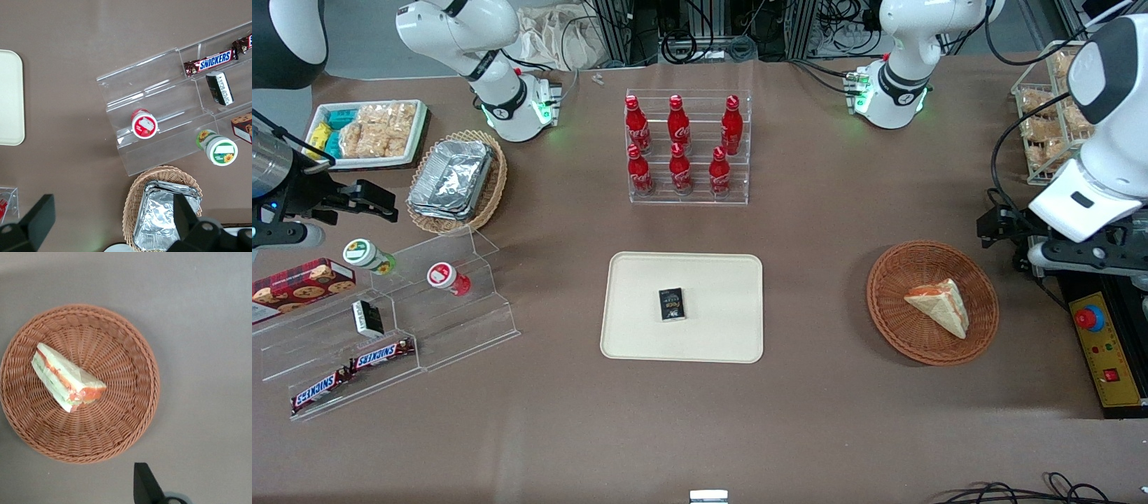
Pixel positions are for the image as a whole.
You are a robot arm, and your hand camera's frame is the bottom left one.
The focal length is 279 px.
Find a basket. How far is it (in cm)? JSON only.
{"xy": [113, 431], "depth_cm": 53.7}
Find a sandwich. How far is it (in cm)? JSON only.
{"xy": [65, 376], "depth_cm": 44.9}
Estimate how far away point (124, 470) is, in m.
0.56
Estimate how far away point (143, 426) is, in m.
0.50
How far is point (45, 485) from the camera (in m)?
0.58
